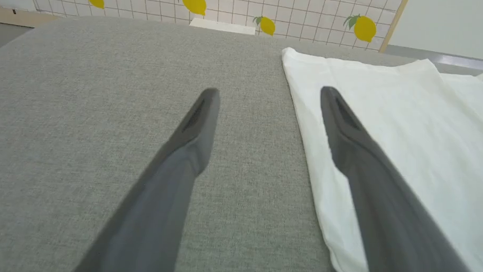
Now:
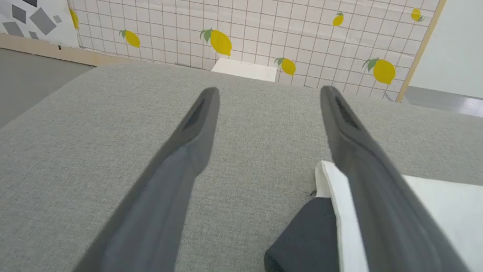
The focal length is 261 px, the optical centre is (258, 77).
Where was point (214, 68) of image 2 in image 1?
[188, 29]
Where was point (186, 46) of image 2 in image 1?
[156, 5]
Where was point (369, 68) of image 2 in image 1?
[350, 26]
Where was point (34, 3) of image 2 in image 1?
out of view
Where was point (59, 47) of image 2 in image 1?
[14, 11]
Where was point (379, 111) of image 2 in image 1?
[364, 60]
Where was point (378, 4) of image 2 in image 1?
out of view
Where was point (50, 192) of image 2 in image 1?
out of view
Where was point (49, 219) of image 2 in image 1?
out of view
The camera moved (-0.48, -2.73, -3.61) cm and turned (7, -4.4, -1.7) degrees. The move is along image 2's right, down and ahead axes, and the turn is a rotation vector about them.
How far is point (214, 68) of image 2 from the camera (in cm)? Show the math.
Match in image 1: (188, 29)
Lens distortion: small
With the camera's turn undone = (188, 29) rotated by (-7, 4.4, 1.7) degrees = (211, 60)
Parallax in y = 60 - 68 = -8 px, too small to triangulate
Estimated depth ≈ 91.9 cm
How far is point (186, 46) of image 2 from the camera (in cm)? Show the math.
Match in image 1: (156, 5)
Lens distortion: small
With the camera's turn undone = (156, 5) rotated by (-7, 4.4, 1.7) degrees = (182, 37)
Parallax in y = 37 - 46 = -9 px, too small to triangulate
Estimated depth ≈ 99.0 cm
